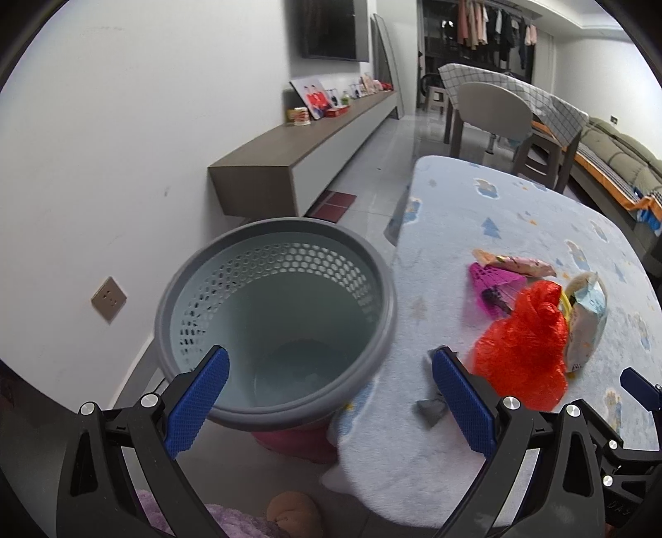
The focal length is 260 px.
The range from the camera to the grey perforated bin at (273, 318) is 0.43 meters.
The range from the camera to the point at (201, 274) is 0.31 meters.
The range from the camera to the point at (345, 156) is 1.09 meters.
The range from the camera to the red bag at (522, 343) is 0.14 meters.
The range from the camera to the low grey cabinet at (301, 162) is 0.71 meters.
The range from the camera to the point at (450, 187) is 0.43 meters.
